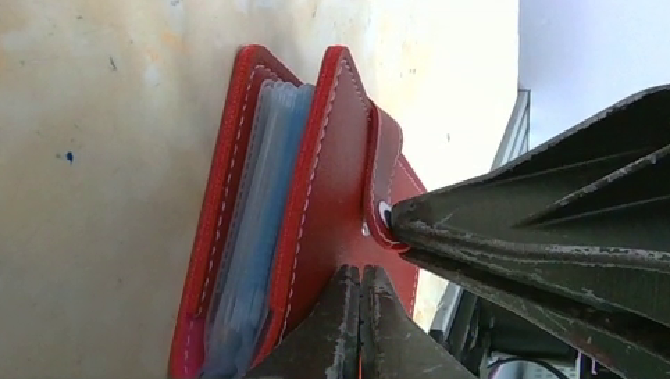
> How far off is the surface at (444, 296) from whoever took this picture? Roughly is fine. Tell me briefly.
Measured from the camera, the surface at (444, 296) is 33 centimeters away.
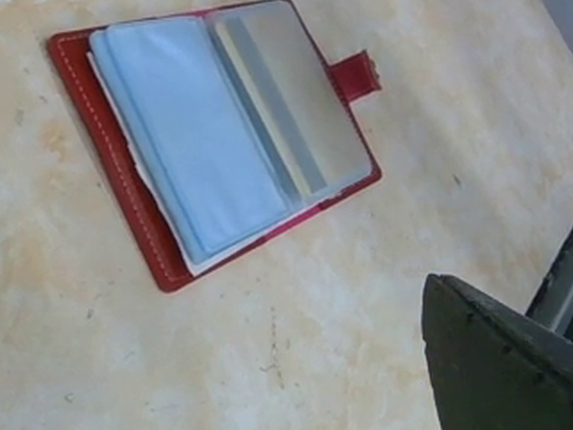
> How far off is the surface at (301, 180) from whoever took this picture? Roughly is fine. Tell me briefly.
Measured from the camera, the surface at (301, 180) is 34 centimeters away.
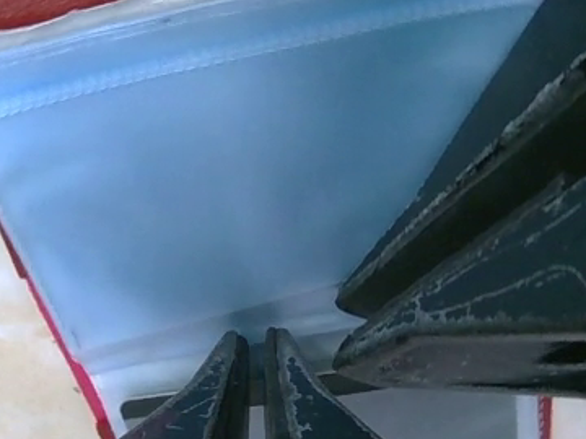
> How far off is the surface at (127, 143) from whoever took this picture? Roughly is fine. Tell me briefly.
Measured from the camera, the surface at (127, 143) is 12 centimeters away.
